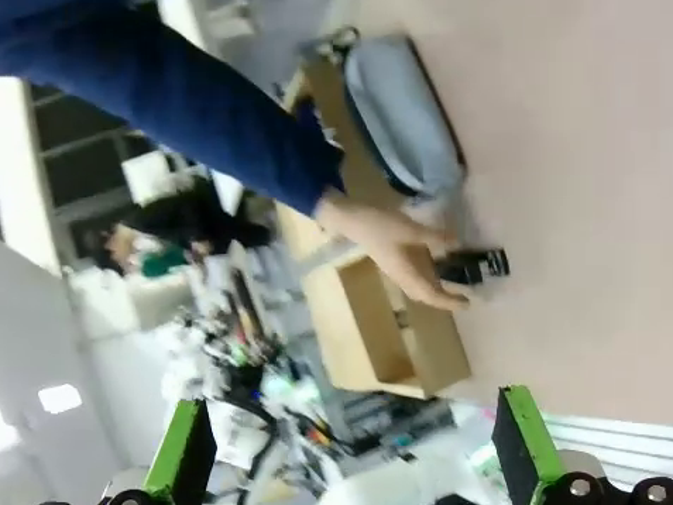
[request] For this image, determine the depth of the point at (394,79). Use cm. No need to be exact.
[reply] approximately 60 cm
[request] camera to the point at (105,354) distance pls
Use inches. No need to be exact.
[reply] approximately 213 in
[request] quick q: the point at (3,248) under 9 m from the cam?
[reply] yes
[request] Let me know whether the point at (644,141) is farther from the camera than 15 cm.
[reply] yes
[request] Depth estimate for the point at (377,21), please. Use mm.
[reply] approximately 672 mm
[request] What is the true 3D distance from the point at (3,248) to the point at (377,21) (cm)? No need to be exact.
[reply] approximately 437 cm
